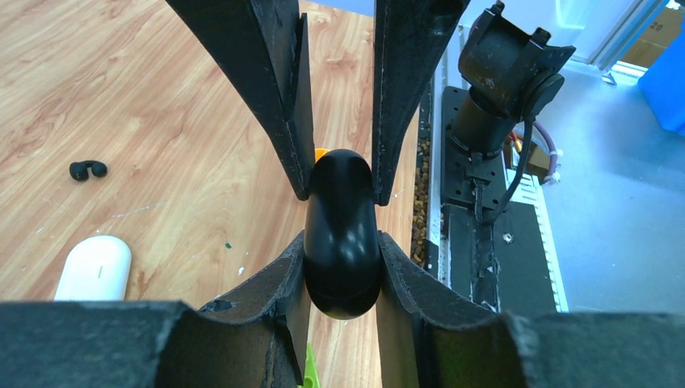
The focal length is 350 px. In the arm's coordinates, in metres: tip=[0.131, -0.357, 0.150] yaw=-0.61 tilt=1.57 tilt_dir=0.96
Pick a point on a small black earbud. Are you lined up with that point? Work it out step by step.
Small black earbud: pixel (79, 166)
Spot straight below the gripper: (345, 238)
Gap right in the image: about -0.216 m
Gap up in the image: about 0.128 m
Image right, in the arm's axes = (cos(yaw), sin(yaw)) = (cos(-0.61), sin(-0.61)) = (0.820, -0.573)
Image up, in the arm's axes = (-sin(yaw), cos(yaw)) = (0.573, 0.820)
Move = gap right * image right + gap up * image up = -0.216 * (0.820, -0.573) + 0.128 * (0.573, 0.820) = (-0.104, 0.229) m
New position = tip + move = (0.131, -0.357) + (-0.104, 0.229) = (0.027, -0.128) m
Distance to move = sqrt((-0.104)^2 + 0.229^2) = 0.252 m
Lined up (within 0.02 m)? 0.252 >= 0.02, so no
